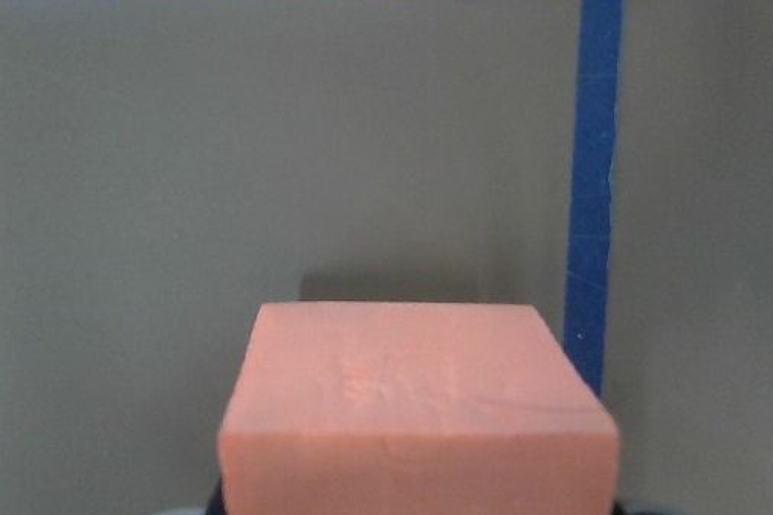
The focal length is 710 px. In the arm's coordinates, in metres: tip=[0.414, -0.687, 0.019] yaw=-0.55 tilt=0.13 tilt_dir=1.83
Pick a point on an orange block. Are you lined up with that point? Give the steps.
Orange block: at (401, 436)
Spot straight below the gripper: (398, 464)
Offset right in the image ≈ 0.002 m
Offset up in the image ≈ 0.021 m
Image right, in the arm's axes = (cos(yaw), sin(yaw)) = (cos(-0.55), sin(-0.55)) = (0.853, -0.523)
Image up, in the arm's axes = (-sin(yaw), cos(yaw)) = (0.523, 0.853)
Move = offset right * image right + offset up * image up = 0.002 * (0.853, -0.523) + 0.021 * (0.523, 0.853) = (0.013, 0.017) m
Goal = tip + move = (0.414, -0.687) + (0.013, 0.017) = (0.427, -0.670) m
Length of the move = sqrt(0.013^2 + 0.017^2) = 0.021 m
Lined up (within 0.02 m)? 0.021 >= 0.02, so no
